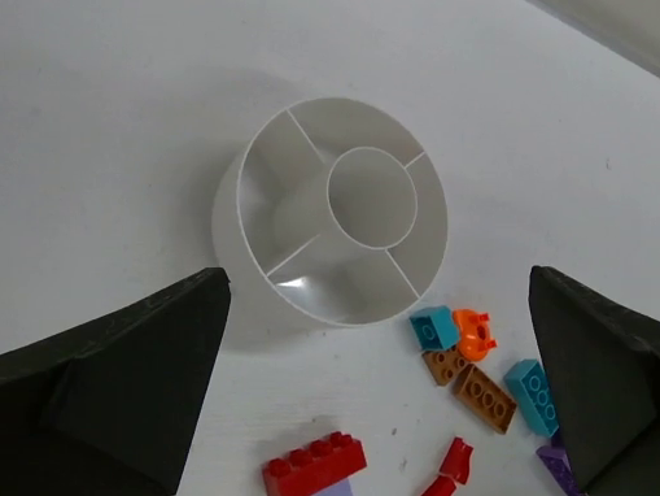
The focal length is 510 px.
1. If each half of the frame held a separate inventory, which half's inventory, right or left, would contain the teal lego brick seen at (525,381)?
Right
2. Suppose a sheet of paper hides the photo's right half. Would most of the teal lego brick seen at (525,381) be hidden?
Yes
